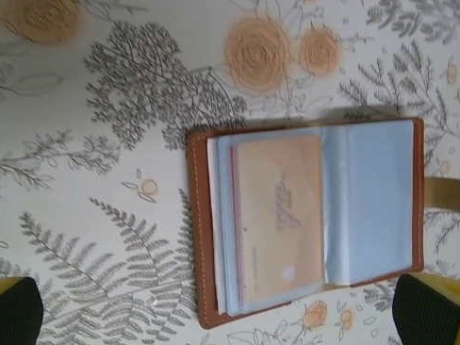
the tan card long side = 3.3 inches
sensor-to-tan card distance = 7.7 inches
